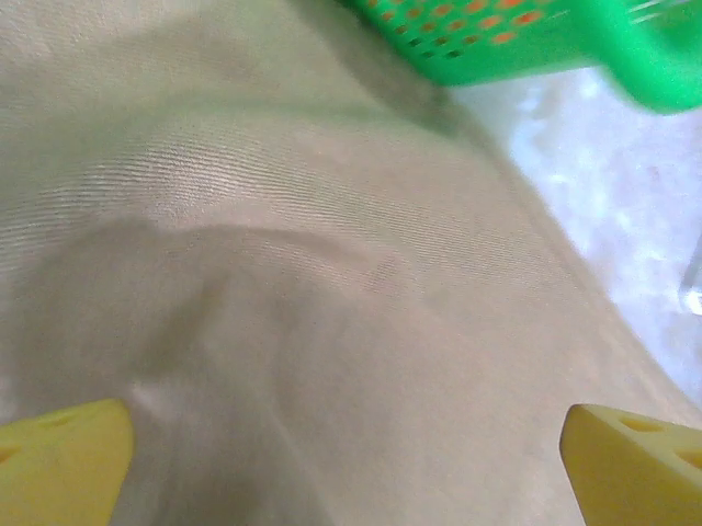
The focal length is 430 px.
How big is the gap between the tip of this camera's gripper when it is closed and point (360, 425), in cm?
9.0

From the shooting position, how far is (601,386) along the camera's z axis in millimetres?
278

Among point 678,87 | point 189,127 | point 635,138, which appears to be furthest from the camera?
point 635,138

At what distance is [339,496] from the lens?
0.173 meters

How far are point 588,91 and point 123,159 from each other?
268 mm

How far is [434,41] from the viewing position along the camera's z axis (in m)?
0.158

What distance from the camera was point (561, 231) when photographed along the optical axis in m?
0.252

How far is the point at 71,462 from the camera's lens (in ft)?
0.246

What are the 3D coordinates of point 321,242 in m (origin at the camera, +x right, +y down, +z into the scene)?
(-0.008, -0.009, 0.168)

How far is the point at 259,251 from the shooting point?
6.07 inches

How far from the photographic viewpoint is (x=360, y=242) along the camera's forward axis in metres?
0.177

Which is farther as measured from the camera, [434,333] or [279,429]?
[434,333]

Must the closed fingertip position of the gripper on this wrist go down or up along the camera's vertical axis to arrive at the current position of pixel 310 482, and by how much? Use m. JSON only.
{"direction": "down", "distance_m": 0.049}

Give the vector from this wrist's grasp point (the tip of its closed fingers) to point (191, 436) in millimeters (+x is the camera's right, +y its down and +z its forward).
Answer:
(-51, 22, 49)

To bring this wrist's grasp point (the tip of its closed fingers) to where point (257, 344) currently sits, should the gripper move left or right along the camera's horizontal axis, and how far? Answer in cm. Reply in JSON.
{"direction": "left", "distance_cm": 3.2}

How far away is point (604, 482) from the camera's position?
0.080 metres

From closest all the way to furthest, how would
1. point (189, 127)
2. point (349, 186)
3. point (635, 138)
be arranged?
point (189, 127) → point (349, 186) → point (635, 138)

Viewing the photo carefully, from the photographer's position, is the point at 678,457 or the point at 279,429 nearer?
the point at 678,457

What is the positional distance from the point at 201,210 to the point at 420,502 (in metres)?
0.160

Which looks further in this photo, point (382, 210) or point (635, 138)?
point (635, 138)

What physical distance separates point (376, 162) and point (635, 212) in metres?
0.223

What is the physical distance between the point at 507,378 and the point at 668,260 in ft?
0.656

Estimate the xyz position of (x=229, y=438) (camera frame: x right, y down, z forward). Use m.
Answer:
(-0.040, 0.060, 0.149)

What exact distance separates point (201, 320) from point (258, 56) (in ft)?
0.312

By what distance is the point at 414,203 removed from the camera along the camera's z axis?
0.192m

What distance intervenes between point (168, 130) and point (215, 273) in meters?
0.048

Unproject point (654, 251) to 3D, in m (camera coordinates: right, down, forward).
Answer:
(0.228, -0.011, 0.313)
